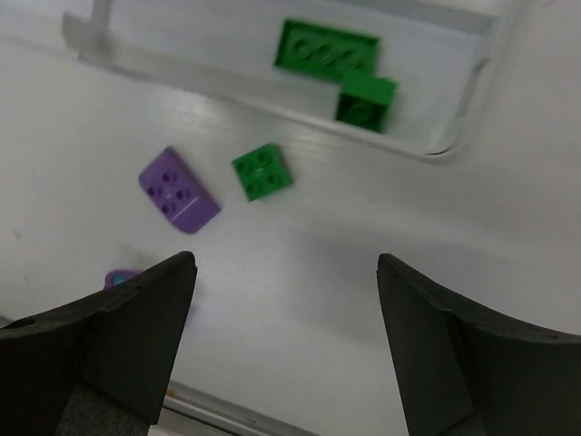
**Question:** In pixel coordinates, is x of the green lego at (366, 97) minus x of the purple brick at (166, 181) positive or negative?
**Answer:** positive

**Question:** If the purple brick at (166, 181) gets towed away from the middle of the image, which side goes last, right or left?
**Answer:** right

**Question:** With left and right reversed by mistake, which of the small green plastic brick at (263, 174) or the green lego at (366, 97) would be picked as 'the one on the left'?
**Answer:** the green lego

